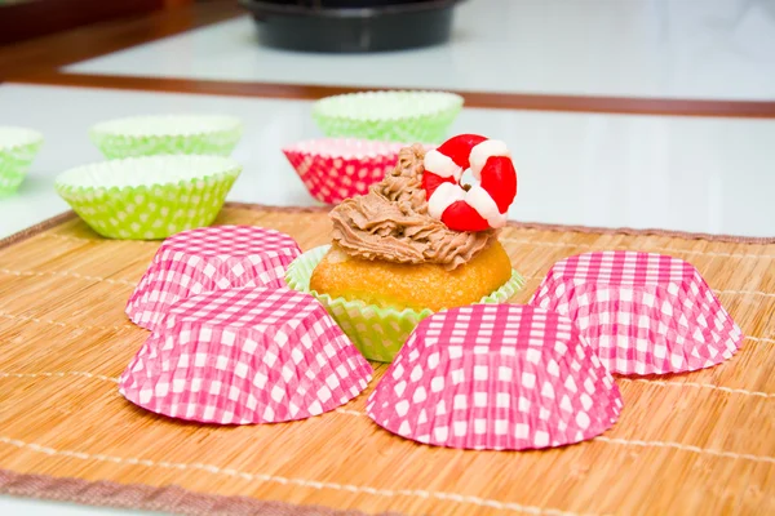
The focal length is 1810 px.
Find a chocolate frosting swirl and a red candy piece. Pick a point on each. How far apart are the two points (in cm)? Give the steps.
Chocolate frosting swirl: at (402, 222), depth ≈ 52.2 cm
Red candy piece: at (473, 196), depth ≈ 51.5 cm
Difference in the image plane ≈ 2.1 cm
Depth difference = 52.2 - 51.5 = 0.7 cm
Straight-line distance = sqrt(difference in the image plane^2 + depth difference^2) = sqrt(2.1^2 + 0.7^2) = 2.2 cm
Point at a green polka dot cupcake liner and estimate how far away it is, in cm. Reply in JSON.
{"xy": [371, 317], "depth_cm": 52.1}
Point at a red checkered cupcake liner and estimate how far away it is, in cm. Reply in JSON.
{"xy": [246, 360], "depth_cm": 49.0}
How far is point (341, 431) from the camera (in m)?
0.48
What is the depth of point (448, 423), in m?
0.47
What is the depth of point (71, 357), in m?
0.54
